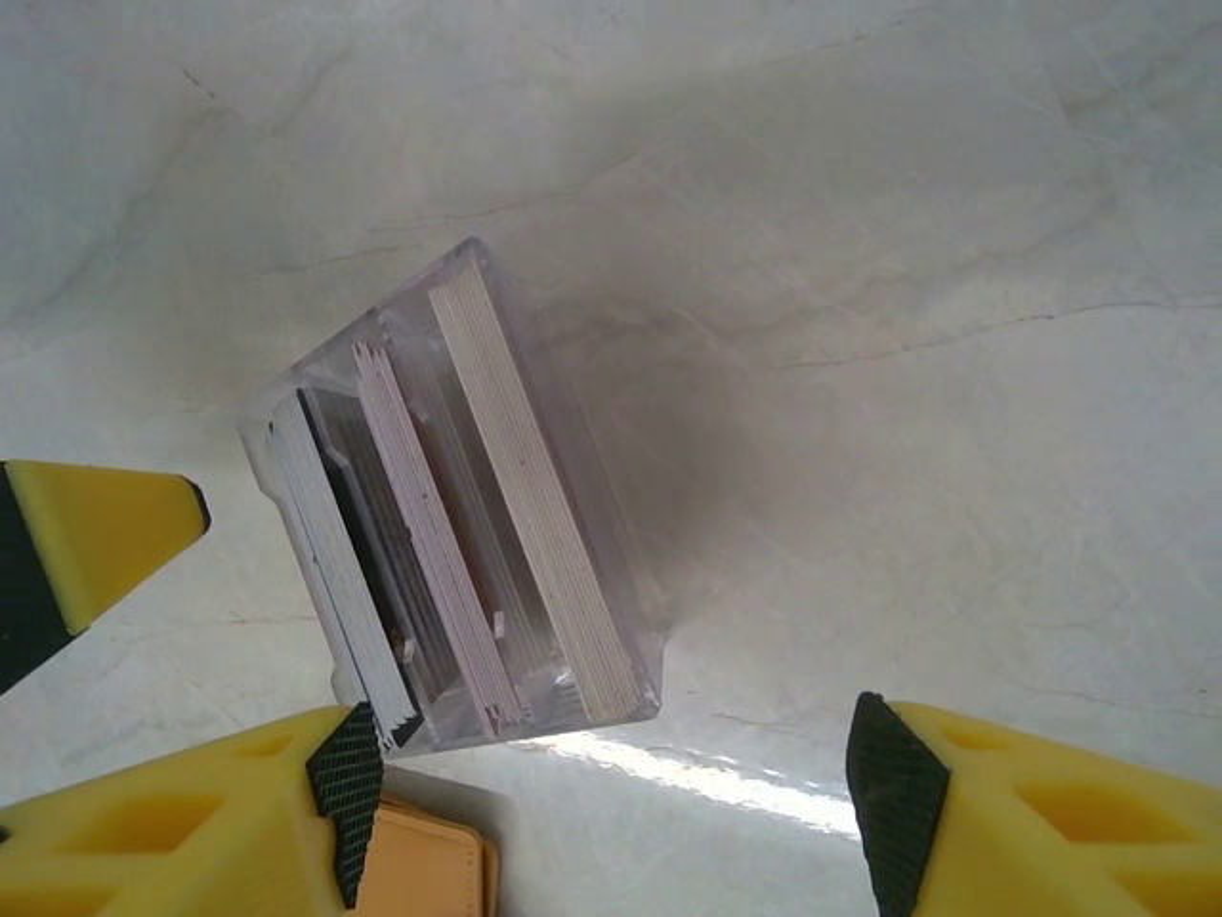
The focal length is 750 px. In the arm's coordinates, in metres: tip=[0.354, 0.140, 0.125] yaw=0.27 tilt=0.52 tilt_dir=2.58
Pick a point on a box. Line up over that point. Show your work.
Box: at (602, 514)
Spot straight below the gripper: (767, 559)
Gap right in the image ≈ -0.046 m
Gap up in the image ≈ 0.011 m
Image right, in the arm's axes = (cos(yaw), sin(yaw)) = (cos(0.27), sin(0.27)) = (0.964, 0.267)
Image up, in the arm's axes = (-sin(yaw), cos(yaw)) = (-0.267, 0.964)
Move = gap right * image right + gap up * image up = -0.046 * (0.964, 0.267) + 0.011 * (-0.267, 0.964) = (-0.047, -0.002) m
Target = tip + move = (0.354, 0.140) + (-0.047, -0.002) = (0.307, 0.138) m
Length of the move = sqrt((-0.047)^2 + (-0.002)^2) = 0.047 m
Lined up already (within 0.02 m)? 0.047 >= 0.02, so no
